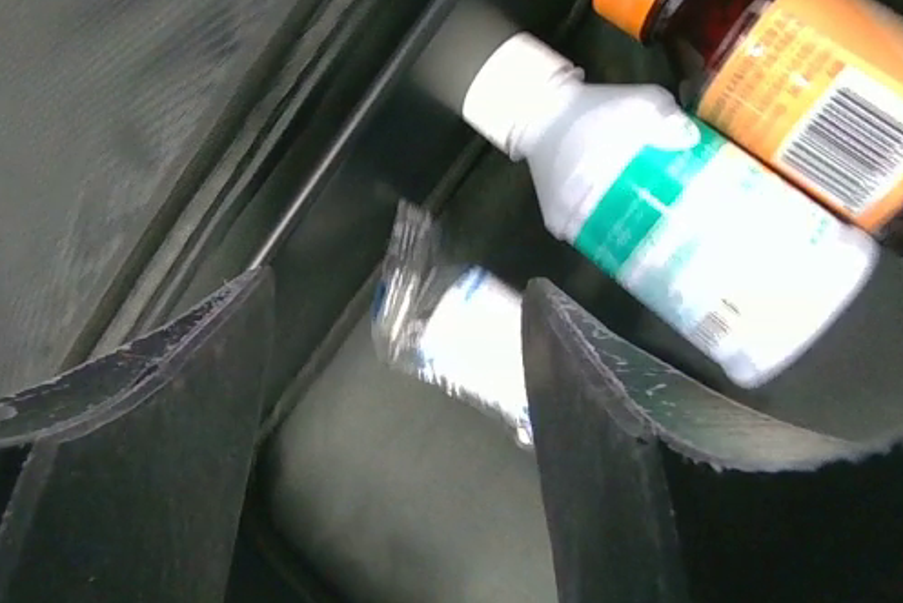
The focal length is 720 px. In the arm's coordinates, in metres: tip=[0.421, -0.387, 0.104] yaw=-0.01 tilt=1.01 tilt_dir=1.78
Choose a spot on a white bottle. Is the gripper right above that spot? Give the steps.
White bottle: at (692, 224)
Spot straight below the gripper: (464, 288)
Offset right in the picture: about 0.059 m
Offset up in the picture: about 0.016 m
Picture right, in the arm's axes = (cos(yaw), sin(yaw)) = (cos(-0.01), sin(-0.01)) = (1.000, -0.010)
Picture up, in the arm's axes = (-sin(yaw), cos(yaw)) = (0.010, 1.000)
Move = offset right * picture right + offset up * picture up = 0.059 * (1.000, -0.010) + 0.016 * (0.010, 1.000) = (0.059, 0.015) m
New position = tip + move = (0.421, -0.387) + (0.059, 0.015) = (0.480, -0.372) m
Distance to move = sqrt(0.059^2 + 0.015^2) = 0.061 m
Lined up (within 0.02 m)? 0.061 >= 0.02, so no
